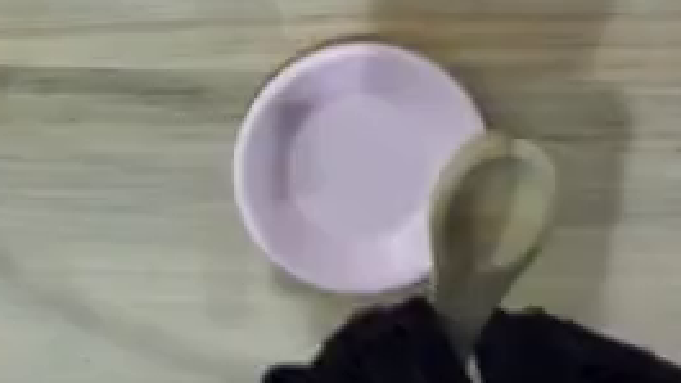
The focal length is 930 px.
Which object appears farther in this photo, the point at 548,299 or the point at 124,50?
the point at 548,299

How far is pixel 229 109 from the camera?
0.296m

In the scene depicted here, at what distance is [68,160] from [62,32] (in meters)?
0.041

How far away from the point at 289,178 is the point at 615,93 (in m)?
0.103

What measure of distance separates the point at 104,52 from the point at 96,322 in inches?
3.61

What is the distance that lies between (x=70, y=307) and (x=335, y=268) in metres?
0.092

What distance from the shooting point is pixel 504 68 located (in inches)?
11.65

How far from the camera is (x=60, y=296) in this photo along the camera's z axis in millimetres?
310

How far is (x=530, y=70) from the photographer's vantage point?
29.7 cm

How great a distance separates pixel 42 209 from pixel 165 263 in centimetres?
4.4

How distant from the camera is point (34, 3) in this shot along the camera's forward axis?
28.5cm

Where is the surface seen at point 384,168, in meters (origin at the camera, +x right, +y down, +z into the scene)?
(0.013, -0.007, 0.295)

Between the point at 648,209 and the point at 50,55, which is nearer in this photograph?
the point at 50,55

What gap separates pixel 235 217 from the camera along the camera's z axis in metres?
0.305

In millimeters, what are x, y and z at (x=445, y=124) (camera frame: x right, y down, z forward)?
(31, -20, 289)

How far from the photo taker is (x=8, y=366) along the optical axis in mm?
316

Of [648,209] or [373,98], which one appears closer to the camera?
[373,98]

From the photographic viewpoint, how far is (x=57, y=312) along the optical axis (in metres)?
0.312

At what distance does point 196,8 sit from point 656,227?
16.1cm

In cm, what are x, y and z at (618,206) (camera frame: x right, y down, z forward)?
(8.7, 0.5, 30.9)

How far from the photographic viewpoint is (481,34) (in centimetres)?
29.3
